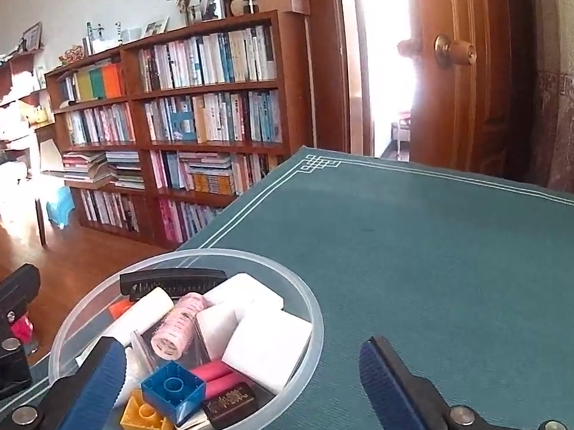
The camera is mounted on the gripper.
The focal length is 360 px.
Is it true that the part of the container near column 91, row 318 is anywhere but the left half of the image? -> No.
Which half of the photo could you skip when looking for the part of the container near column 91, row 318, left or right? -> Right.
